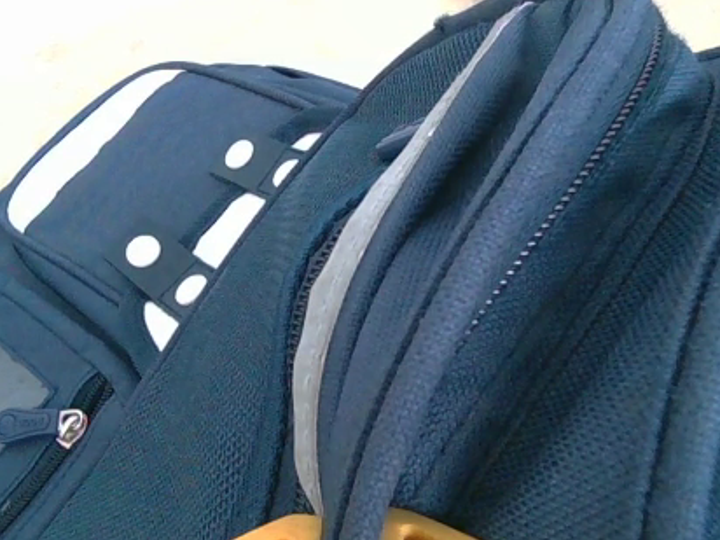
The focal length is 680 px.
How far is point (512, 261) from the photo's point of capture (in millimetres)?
83

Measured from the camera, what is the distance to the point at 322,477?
0.083 meters

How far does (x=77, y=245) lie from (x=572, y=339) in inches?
9.92

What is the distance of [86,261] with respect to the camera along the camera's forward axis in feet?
0.942

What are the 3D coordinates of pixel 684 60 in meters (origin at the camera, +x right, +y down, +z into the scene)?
(0.044, -0.028, 0.094)

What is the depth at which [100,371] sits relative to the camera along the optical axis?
25.7cm

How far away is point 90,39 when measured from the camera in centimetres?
52.9

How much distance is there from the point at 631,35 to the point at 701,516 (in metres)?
0.058

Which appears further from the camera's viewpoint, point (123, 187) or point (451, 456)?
point (123, 187)

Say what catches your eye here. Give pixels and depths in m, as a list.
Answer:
- bag (623,315): 0.087 m

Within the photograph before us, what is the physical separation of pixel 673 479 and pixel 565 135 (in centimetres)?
4.1

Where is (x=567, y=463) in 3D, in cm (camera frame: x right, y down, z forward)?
(2.5, 2.3, 8.1)

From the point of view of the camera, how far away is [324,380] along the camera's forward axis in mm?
93

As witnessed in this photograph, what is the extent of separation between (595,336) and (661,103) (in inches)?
1.27

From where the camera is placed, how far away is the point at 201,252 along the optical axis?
0.288 m

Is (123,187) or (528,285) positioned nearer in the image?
(528,285)

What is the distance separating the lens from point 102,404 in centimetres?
25.4

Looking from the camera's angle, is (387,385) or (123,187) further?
(123,187)
